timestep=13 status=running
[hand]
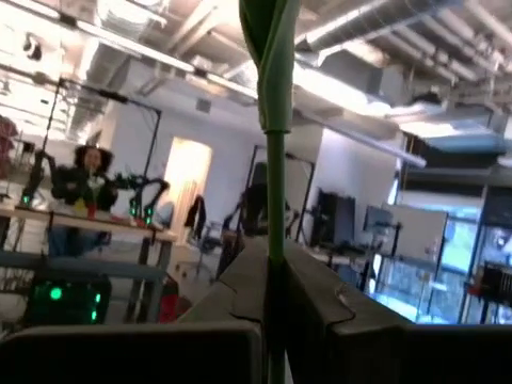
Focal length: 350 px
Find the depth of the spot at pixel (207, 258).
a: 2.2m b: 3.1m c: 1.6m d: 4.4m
d: 4.4m
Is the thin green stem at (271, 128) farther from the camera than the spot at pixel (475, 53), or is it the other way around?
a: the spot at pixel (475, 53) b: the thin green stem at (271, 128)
a: the spot at pixel (475, 53)
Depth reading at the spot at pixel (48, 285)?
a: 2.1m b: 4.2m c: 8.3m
a: 2.1m
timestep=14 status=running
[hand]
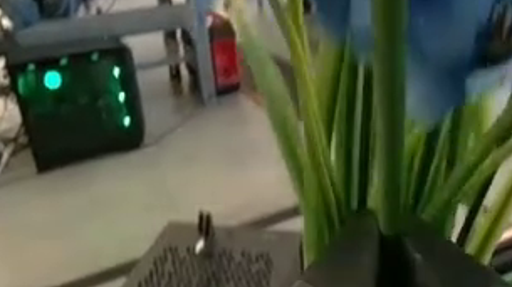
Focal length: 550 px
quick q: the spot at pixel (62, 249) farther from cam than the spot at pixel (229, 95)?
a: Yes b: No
b: No
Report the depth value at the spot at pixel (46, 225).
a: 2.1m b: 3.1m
a: 2.1m
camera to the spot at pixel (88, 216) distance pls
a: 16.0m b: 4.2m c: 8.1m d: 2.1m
d: 2.1m
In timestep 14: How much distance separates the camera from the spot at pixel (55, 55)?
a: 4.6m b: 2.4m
b: 2.4m
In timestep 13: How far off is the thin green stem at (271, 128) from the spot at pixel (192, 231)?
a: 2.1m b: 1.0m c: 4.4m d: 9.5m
c: 4.4m
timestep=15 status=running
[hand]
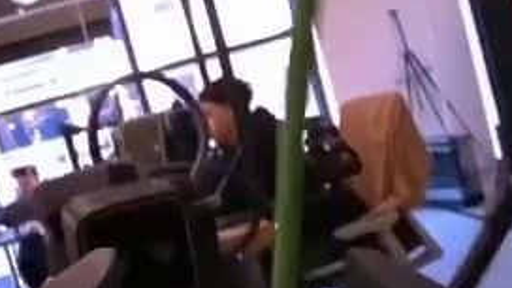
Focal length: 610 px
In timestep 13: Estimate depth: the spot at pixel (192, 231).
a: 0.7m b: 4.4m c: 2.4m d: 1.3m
b: 4.4m
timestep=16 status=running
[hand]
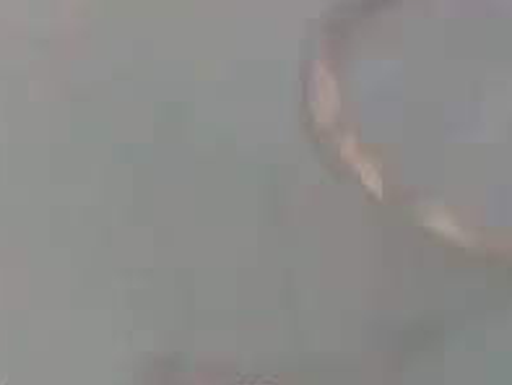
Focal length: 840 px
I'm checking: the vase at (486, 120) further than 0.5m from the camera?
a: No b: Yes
a: No
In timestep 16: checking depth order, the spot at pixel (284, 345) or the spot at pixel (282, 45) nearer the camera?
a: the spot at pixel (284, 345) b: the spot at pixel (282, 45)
a: the spot at pixel (284, 345)
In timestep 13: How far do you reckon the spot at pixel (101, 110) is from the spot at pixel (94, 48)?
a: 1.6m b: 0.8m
b: 0.8m
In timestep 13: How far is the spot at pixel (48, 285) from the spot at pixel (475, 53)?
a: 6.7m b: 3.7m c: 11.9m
b: 3.7m
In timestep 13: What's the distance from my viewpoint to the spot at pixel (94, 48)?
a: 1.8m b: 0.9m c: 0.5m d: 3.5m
d: 3.5m
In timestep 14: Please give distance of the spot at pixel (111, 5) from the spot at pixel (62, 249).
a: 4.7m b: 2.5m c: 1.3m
c: 1.3m
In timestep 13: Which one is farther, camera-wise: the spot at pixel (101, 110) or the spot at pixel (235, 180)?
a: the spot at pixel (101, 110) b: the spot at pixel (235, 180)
b: the spot at pixel (235, 180)
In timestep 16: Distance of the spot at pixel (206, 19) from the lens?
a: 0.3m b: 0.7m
a: 0.3m
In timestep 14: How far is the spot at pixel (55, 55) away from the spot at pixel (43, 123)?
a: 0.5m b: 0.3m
b: 0.3m
